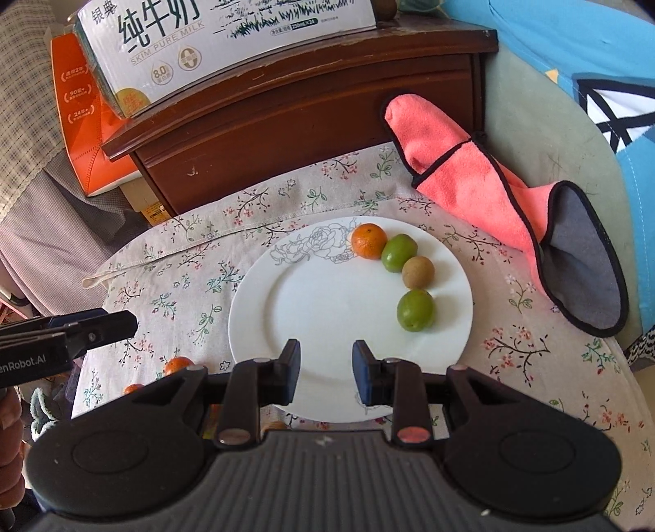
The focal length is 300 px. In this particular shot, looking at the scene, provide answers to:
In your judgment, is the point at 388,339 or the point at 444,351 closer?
the point at 444,351

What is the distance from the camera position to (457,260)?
9.74 inches

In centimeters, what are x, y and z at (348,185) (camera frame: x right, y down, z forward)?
(2.9, -10.4, 34.1)

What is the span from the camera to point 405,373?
0.290 ft

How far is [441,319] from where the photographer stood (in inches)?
8.75

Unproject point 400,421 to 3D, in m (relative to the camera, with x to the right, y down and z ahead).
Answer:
(0.018, 0.034, 0.063)

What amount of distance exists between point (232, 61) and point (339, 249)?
26.2 centimetres

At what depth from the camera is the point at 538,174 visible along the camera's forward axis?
25.6 cm

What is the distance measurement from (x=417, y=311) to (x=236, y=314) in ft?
0.503

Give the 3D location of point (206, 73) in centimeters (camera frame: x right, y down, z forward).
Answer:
(-14.3, -24.8, 29.2)

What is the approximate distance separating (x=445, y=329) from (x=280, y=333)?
0.437 ft

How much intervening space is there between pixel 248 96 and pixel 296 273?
0.195 metres

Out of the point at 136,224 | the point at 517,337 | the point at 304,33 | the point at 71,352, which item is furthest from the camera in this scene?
the point at 136,224

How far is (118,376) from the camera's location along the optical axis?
0.273 meters

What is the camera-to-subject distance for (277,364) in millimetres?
104

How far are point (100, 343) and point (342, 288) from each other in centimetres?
20.1

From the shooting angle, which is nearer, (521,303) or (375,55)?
(521,303)

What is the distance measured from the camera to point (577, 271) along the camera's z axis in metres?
0.201

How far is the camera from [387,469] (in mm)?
47

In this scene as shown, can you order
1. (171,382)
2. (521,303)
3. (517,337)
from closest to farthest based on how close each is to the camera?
(171,382) → (517,337) → (521,303)

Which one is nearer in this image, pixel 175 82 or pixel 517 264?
pixel 517 264

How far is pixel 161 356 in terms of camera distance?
0.907ft

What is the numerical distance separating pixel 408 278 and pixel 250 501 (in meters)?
0.217
